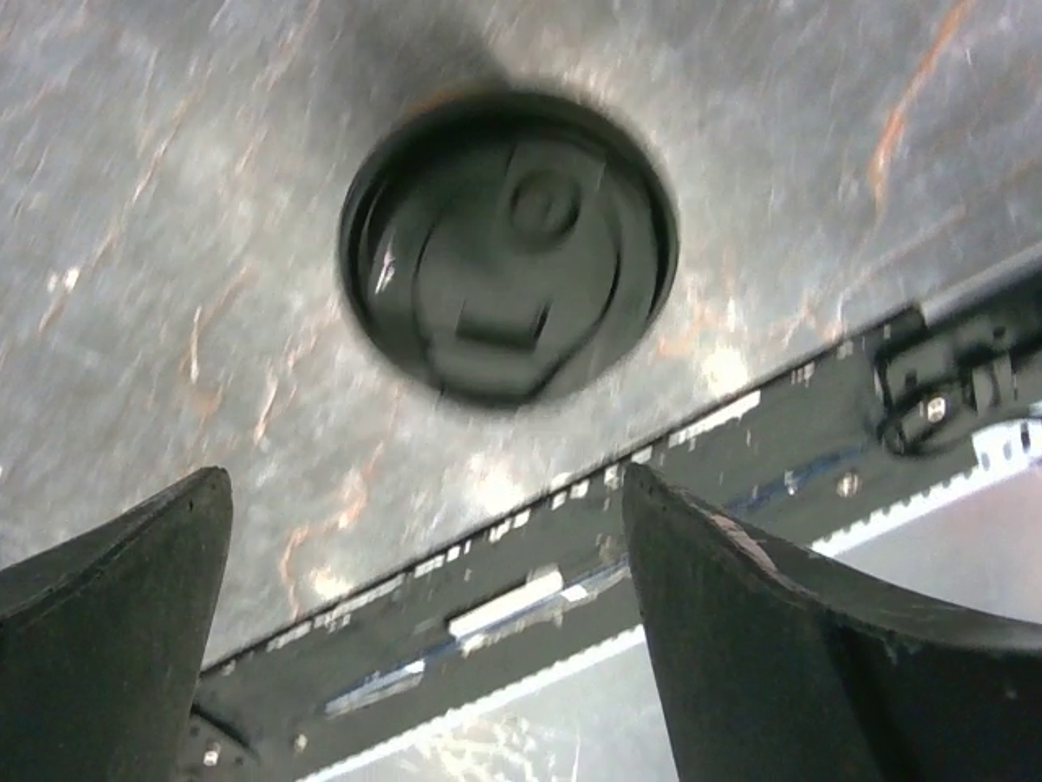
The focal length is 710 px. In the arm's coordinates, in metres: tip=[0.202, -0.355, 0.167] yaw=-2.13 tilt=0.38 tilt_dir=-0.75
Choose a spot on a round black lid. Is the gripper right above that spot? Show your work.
Round black lid: pixel (510, 245)
Going straight down, the gripper lands at: (412, 385)
Error right in the image ≈ 0.025 m
Error up in the image ≈ 0.038 m
Image right, in the arm's axes = (cos(yaw), sin(yaw)) = (cos(-2.13), sin(-2.13)) = (-0.531, -0.848)
Image up, in the arm's axes = (-sin(yaw), cos(yaw)) = (0.848, -0.531)
Move = error right × image right + error up × image up = 0.025 × (-0.531, -0.848) + 0.038 × (0.848, -0.531) = (0.019, -0.041) m
Goal = tip + move = (0.202, -0.355) + (0.019, -0.041) = (0.221, -0.396) m
Distance to move = √(0.019² + (-0.041)²) = 0.045 m
Lined up (within 0.02 m)? 0.045 ≥ 0.02, so no
